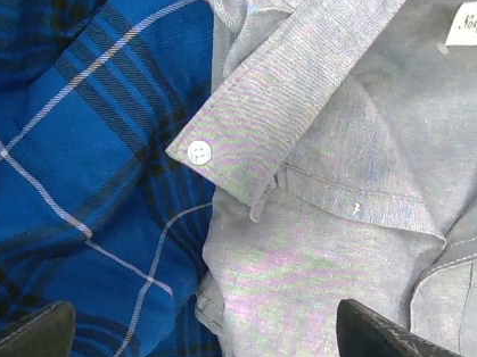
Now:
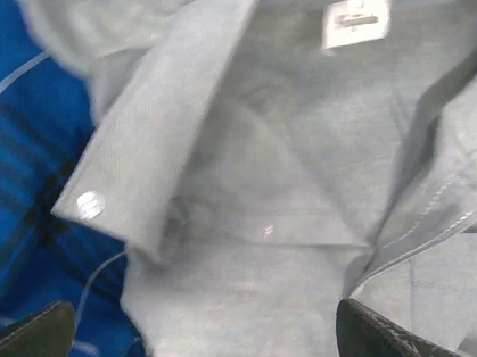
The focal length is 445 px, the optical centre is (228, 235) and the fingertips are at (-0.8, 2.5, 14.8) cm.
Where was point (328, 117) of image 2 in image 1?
[422, 113]
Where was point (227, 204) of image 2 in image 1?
[320, 175]
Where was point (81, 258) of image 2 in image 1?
[164, 204]
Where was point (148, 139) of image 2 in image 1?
[272, 100]
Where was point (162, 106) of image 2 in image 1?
[295, 71]
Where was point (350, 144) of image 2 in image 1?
[437, 142]
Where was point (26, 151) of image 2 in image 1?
[150, 91]
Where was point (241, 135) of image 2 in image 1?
[348, 113]
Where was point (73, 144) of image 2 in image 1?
[187, 93]
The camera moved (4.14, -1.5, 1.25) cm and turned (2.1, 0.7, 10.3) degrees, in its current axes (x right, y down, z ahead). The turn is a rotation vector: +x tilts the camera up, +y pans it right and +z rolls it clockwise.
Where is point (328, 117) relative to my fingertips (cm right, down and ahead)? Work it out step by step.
In image 1: (422, 113)
Lens distortion: small
Corrected for the turn = (422, 113) rotated by (-2.1, -0.7, -10.3) degrees = (391, 99)
Disparity in x = 391 - 328 = 63 px
Pixels from centre = 391 - 228 = 163 px
Depth = (focal length * move right - pixels from centre * move ahead) / disparity = (445 * 4.14 - 163 * 1.25) / 63 = (1842.3 - 203.75) / 63 = 1638.55 / 63 = 26.0 cm
Right of the camera = (x - centre x) * depth / focal length = (328 - 228) * 26.0 / 445 = 5.8 cm
Down from the camera = (y - centre y) * depth / focal length = (117 - 235) * 26.0 / 445 = -6.9 cm
From the fingertips = (right, down, depth) - fingertips = (5.8, -6.9, 26.0) - (-0.8, 2.5, 14.8) = (6.6, -9.4, 11.2) cm
If I closed now, would that point be between the fingertips? no
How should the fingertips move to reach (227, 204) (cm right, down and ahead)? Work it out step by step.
In image 1: (320, 175)
Lens distortion: small
Corrected for the turn = (320, 175) rotated by (-2.1, -0.7, -10.3) degrees = (303, 177)
Disparity in x = 303 - 227 = 76 px
Pixels from centre = 303 - 228 = 75 px
Depth = (focal length * move right - pixels from centre * move ahead) / disparity = (445 * 4.14 - 75 * 1.25) / 76 = (1842.3 - 93.75) / 76 = 1748.55 / 76 = 23.0 cm
Right of the camera = (x - centre x) * depth / focal length = (227 - 228) * 23.0 / 445 = -0.1 cm
Down from the camera = (y - centre y) * depth / focal length = (204 - 235) * 23.0 / 445 = -1.6 cm
From the fingertips = (right, down, depth) - fingertips = (-0.1, -1.6, 23.0) - (-0.8, 2.5, 14.8) = (0.7, -4.1, 8.2) cm
If I closed now, would that point be between the fingertips? no
